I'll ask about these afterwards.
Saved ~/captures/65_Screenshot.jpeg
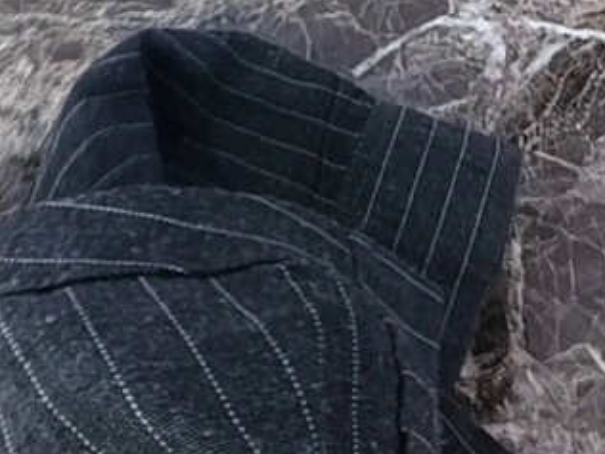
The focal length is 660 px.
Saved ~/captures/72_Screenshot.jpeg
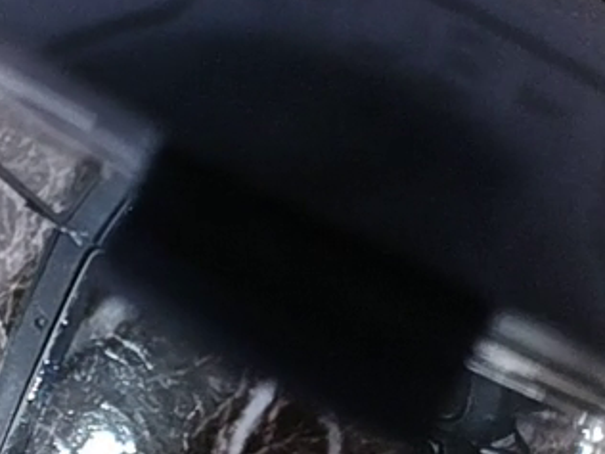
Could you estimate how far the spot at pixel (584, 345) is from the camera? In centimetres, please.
8.6
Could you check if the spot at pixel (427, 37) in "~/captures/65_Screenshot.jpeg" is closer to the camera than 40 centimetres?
Yes
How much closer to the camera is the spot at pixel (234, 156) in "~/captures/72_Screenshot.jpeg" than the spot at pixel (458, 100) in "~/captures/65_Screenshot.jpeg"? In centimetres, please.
12.9
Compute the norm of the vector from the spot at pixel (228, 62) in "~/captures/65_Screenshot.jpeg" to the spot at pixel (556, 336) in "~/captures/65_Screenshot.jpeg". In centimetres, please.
14.0
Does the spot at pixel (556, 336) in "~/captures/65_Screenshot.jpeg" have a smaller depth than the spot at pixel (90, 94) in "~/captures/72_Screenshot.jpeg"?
No
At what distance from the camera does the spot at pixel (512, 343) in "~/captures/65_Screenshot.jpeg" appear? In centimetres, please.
20.1
